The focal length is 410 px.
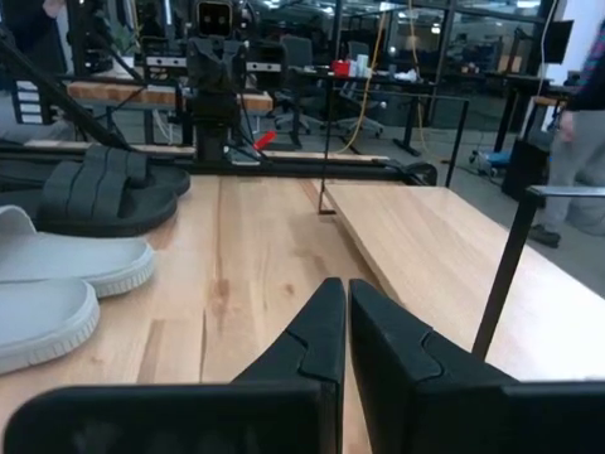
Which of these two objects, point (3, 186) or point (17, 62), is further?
point (17, 62)

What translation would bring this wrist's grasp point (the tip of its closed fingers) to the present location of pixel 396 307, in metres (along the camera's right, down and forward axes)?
(0.006, -0.001, -0.023)

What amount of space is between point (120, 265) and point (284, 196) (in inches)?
13.12

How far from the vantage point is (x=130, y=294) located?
387 millimetres

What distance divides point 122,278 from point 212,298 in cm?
8.1

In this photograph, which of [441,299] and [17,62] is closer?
[441,299]

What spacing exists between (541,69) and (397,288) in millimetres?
4118

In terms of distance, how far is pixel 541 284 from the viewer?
380 millimetres

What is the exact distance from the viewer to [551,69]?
3675 mm

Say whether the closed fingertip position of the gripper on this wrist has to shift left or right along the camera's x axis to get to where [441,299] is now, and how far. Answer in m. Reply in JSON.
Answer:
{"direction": "right", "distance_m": 0.105}

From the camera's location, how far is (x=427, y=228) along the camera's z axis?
478mm

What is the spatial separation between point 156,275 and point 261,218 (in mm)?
189

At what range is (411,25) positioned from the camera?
4.64 meters

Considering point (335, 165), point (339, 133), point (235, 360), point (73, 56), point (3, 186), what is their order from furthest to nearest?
1. point (339, 133)
2. point (73, 56)
3. point (335, 165)
4. point (3, 186)
5. point (235, 360)

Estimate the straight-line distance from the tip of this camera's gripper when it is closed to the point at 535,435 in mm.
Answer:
75

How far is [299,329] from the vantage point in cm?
7.5

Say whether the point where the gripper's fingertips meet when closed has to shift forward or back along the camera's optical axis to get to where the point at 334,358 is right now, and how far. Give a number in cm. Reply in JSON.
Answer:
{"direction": "back", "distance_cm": 4.4}

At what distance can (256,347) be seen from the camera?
336mm

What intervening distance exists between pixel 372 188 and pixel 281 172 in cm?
21.2

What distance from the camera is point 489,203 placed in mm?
3302

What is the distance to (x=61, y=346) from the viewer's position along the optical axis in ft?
0.99

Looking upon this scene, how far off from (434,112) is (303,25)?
2003 millimetres

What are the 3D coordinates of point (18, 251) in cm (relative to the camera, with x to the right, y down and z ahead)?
(-26.4, 2.3, 38.6)

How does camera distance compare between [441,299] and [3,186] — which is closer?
[441,299]

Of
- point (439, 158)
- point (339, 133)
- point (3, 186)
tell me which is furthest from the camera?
point (339, 133)

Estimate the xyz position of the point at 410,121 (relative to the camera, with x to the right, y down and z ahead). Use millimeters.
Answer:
(1329, -1298, 5005)

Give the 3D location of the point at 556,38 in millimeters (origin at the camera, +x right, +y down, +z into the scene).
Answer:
(2208, -1638, 3453)
